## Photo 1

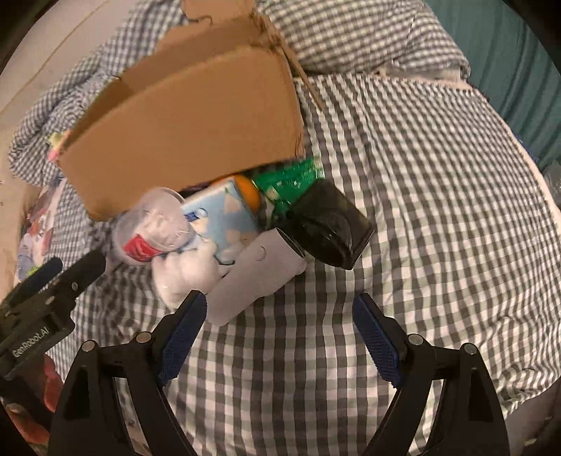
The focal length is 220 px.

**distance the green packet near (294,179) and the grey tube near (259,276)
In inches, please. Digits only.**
3.9

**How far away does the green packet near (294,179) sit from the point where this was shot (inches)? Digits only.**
8.0

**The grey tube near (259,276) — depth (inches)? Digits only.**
6.3

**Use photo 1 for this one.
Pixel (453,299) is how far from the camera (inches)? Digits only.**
5.7

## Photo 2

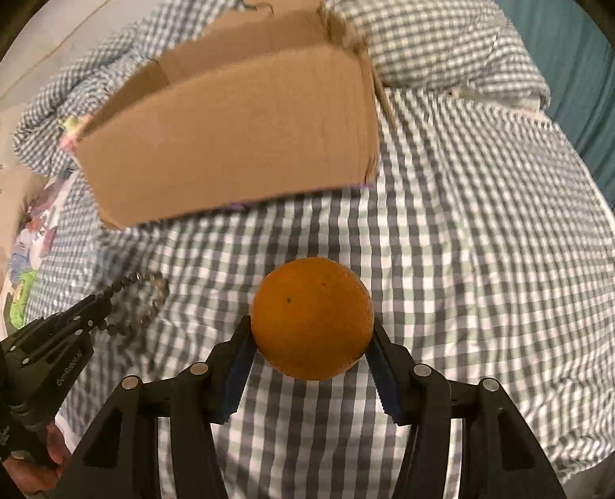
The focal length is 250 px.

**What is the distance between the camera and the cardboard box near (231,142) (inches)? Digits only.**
7.1

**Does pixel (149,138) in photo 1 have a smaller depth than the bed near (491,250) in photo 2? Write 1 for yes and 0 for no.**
1

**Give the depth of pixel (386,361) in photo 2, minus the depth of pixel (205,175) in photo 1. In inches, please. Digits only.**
-3.4

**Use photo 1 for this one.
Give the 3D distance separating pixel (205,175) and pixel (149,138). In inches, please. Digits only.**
2.4

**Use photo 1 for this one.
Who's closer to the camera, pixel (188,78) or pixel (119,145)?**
pixel (188,78)

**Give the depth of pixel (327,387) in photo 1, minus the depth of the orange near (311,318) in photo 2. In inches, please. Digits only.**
2.1

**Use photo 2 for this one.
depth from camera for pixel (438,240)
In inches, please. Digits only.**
8.0

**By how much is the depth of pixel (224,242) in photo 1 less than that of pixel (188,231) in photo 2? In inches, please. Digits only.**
4.0

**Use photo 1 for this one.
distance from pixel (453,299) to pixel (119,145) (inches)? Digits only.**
13.1

